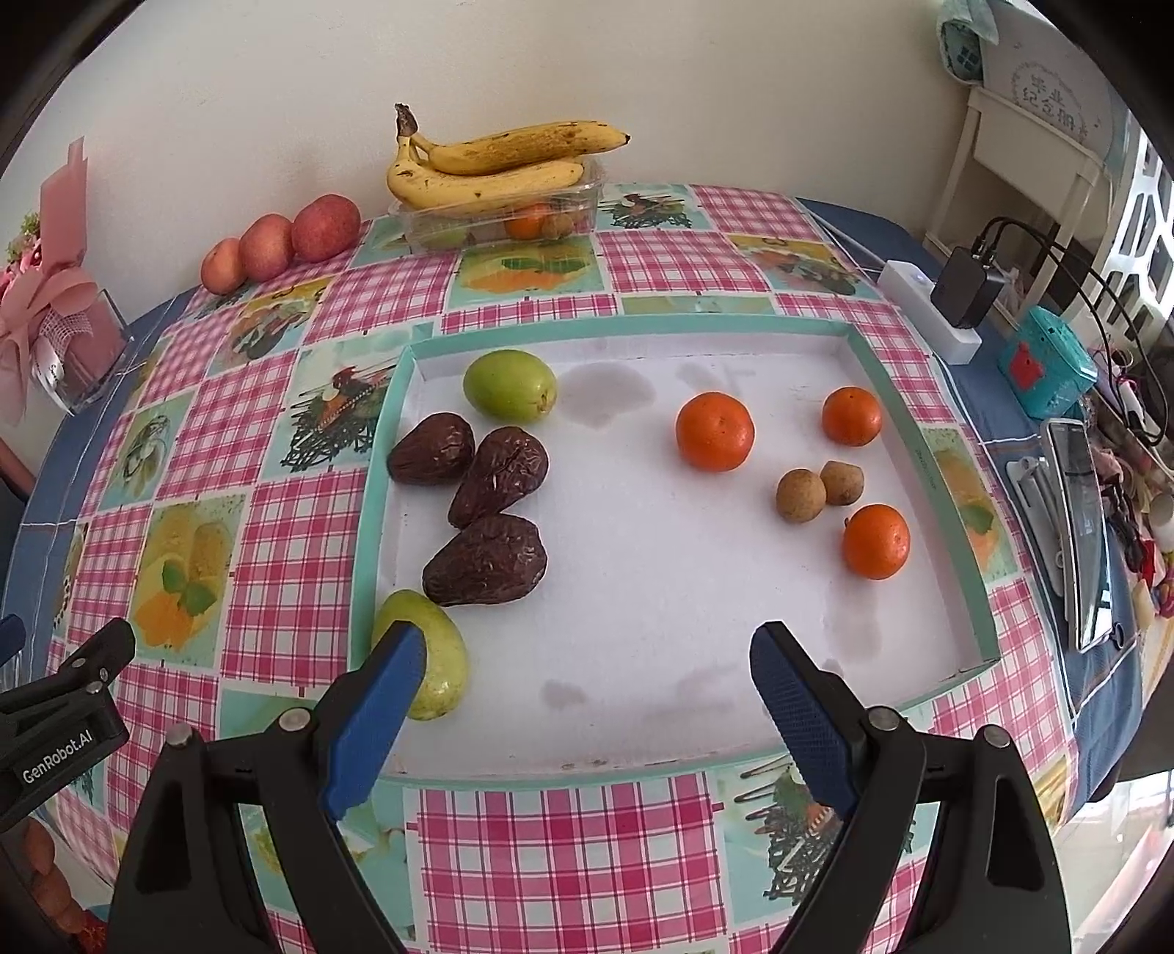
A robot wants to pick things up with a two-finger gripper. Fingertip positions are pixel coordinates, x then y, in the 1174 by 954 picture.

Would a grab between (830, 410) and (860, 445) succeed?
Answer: No

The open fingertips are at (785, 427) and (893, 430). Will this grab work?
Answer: No

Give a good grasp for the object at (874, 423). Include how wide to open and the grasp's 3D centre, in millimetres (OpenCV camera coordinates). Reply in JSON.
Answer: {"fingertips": [[806, 400], [882, 457]], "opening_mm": 58, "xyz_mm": [152, -45, 231]}

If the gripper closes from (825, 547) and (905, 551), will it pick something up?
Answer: Yes

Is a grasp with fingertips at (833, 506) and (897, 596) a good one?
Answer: Yes

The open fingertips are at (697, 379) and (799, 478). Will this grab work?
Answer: No

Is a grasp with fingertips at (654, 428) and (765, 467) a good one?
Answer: Yes

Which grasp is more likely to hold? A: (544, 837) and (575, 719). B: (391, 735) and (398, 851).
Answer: A

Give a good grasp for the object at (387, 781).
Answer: [[558, 749], [563, 810]]

